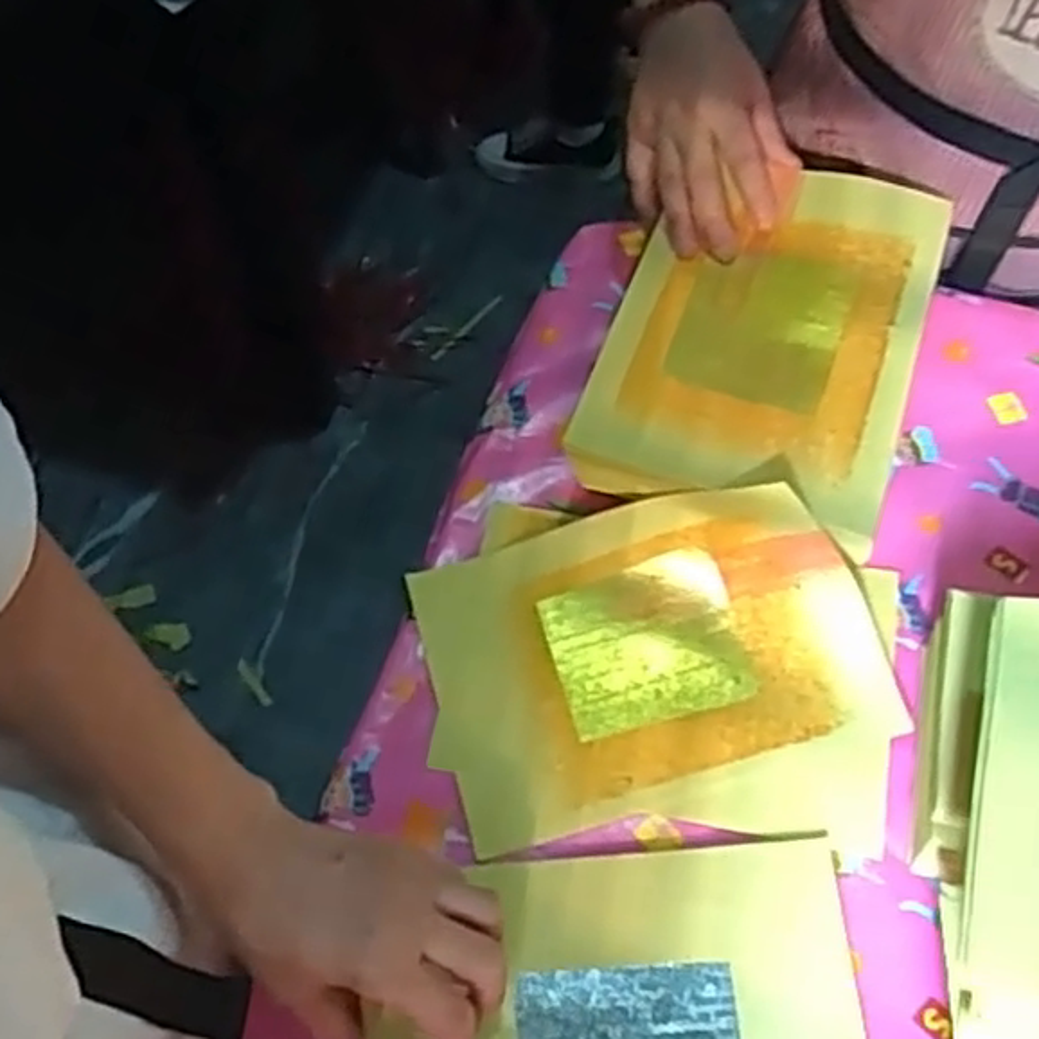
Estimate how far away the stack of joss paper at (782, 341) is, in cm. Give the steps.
Opposite edges: (946, 201), (853, 558)
Actual size: about 20.3 cm
Size in pixels = sqrt((946 - 853)^2 + (558 - 201)^2) = 369 px
Focal length: about 1110 px
Distance from the camera = focal length * actual size / size in pixels = 1110 * 20.3 / 369 = 61.1 cm
